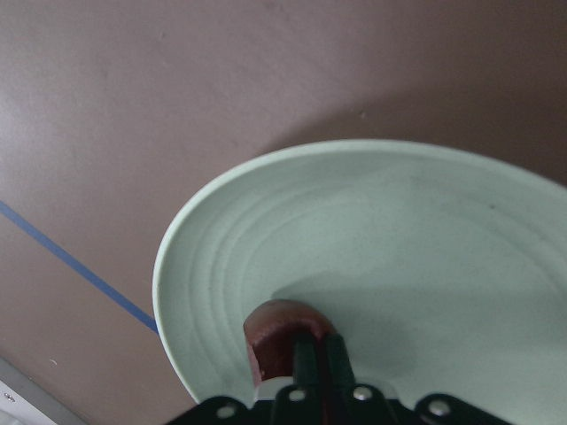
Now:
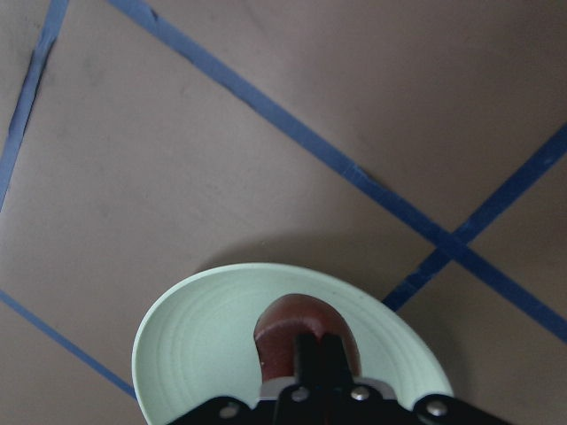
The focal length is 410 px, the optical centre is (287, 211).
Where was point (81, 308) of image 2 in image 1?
[89, 221]
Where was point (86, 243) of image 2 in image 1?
[84, 124]
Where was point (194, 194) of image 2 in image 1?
[243, 24]
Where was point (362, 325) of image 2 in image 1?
[534, 265]
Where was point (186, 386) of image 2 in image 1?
[231, 333]
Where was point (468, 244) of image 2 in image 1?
out of view
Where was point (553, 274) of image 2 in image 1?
out of view
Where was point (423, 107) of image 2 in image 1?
out of view
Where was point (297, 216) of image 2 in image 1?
[437, 57]
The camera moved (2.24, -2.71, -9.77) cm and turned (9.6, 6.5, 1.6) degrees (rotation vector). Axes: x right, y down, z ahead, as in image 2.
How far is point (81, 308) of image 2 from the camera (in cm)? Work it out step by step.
Match in image 1: (89, 221)
Lens distortion: small
Without the rotation = (89, 221) rotated by (-9.6, -6.5, -1.6) degrees = (24, 300)
Parallax in x = 24 - 81 = -57 px
Pixels from centre = 24 - 287 = -263 px
Depth = (focal length × move right - pixels from centre × move ahead) / parallax = (410 × 2.24 - (-263) × (-9.77)) / (-57) = (918.4 - 2569.51) / (-57) = -1651.11 / (-57) = 29.0 cm
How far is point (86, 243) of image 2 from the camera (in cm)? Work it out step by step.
Match in image 1: (84, 124)
Lens distortion: small
Without the rotation = (84, 124) rotated by (-9.6, -6.5, -1.6) degrees = (26, 197)
Parallax in x = 26 - 86 = -60 px
Pixels from centre = 26 - 287 = -261 px
Depth = (focal length × move right - pixels from centre × move ahead) / parallax = (410 × 2.24 - (-261) × (-9.77)) / (-60) = (918.4 - 2549.97) / (-60) = -1631.57 / (-60) = 27.2 cm
